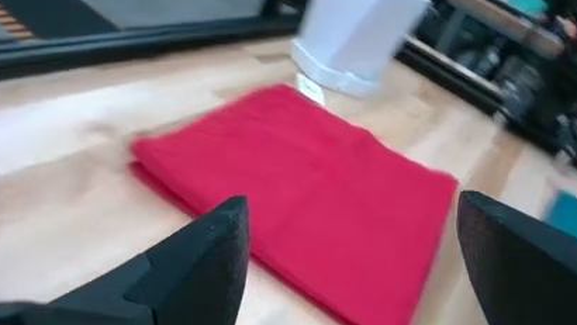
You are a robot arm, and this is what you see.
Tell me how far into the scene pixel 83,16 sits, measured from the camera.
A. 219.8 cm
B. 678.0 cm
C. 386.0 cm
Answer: A
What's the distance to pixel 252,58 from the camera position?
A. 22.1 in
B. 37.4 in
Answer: A
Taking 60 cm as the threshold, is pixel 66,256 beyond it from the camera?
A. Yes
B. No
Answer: B
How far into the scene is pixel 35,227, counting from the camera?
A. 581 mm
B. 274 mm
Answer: B
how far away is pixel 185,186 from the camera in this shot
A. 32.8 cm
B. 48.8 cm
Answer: A
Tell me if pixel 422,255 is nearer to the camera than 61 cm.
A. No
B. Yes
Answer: B
